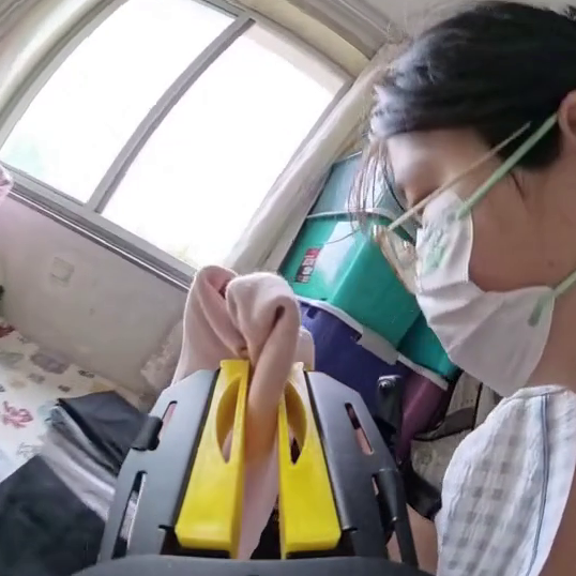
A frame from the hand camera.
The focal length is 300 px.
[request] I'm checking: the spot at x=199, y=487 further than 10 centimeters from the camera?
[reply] No.
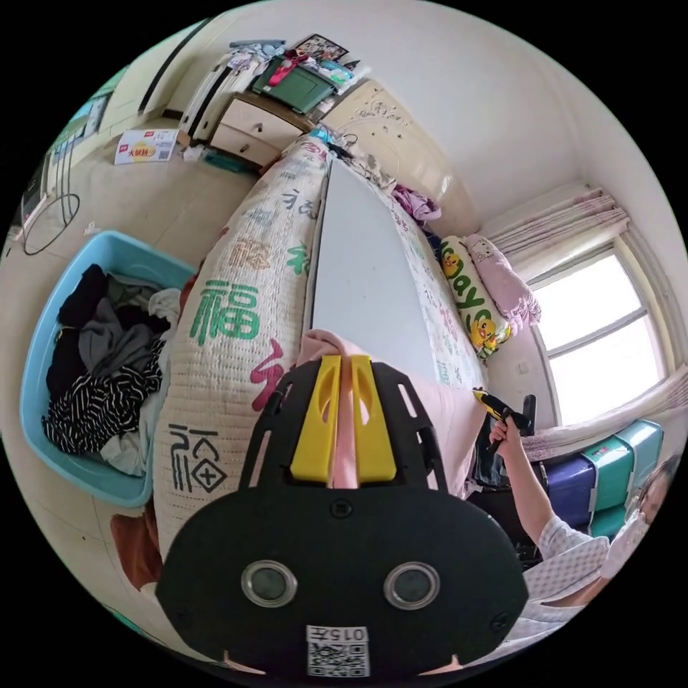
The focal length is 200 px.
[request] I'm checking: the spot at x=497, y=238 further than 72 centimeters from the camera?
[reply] Yes.
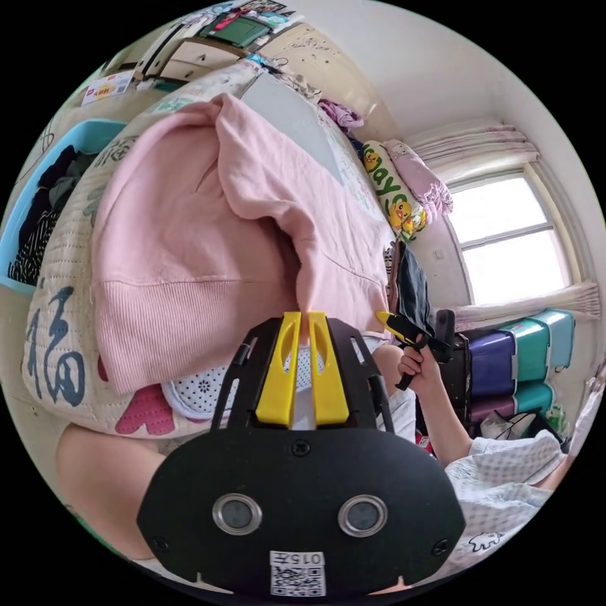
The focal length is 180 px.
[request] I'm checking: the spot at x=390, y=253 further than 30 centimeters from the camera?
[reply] Yes.
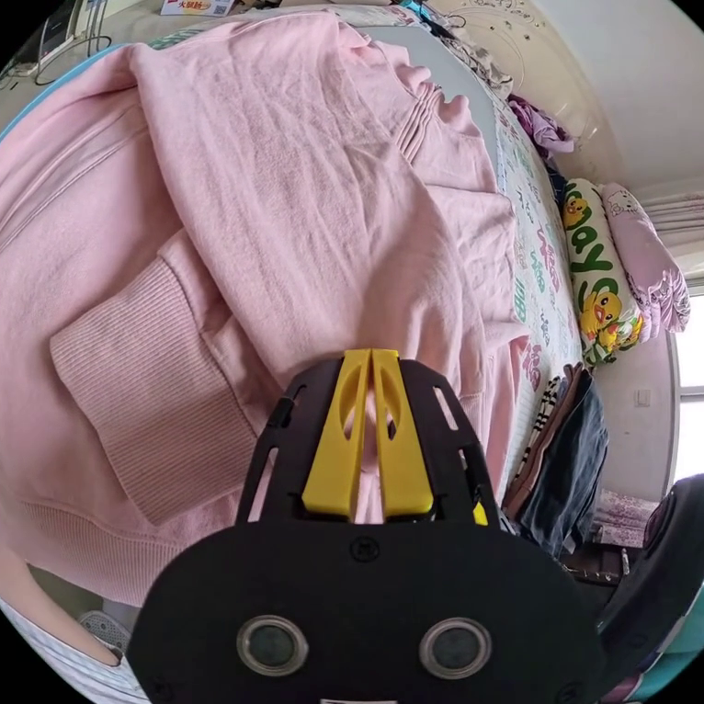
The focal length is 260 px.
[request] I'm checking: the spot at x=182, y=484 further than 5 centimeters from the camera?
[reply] Yes.
